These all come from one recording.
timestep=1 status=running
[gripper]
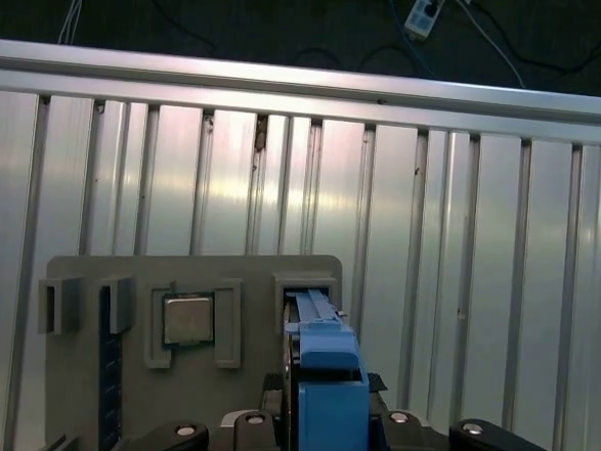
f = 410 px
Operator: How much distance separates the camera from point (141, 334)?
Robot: 278 mm
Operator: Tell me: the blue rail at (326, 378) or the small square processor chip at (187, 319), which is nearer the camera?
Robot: The blue rail
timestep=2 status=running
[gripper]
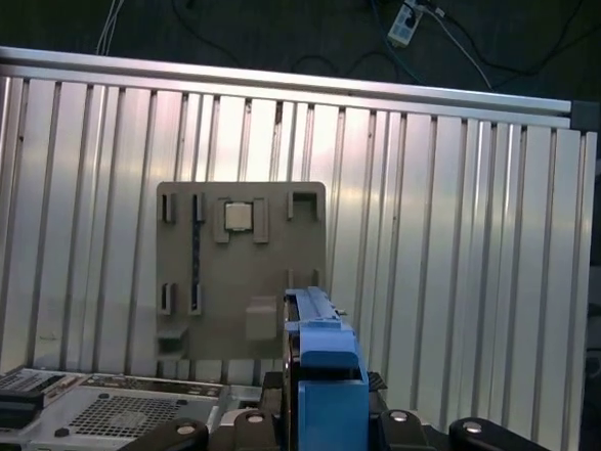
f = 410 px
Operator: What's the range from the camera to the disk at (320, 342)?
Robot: 128 mm
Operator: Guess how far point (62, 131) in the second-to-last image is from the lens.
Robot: 293 mm
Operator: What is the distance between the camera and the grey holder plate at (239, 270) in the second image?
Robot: 496 mm
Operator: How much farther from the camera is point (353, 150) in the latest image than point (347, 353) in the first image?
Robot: 392 mm
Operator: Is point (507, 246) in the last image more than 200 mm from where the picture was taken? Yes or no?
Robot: Yes
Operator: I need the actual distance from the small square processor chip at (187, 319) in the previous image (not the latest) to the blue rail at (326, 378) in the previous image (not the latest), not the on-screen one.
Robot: 167 mm
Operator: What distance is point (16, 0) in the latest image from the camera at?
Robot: 1378 mm
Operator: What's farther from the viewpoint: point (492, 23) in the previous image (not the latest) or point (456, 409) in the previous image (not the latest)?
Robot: Point (492, 23) in the previous image (not the latest)
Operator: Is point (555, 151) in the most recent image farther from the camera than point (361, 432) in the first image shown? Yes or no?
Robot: Yes
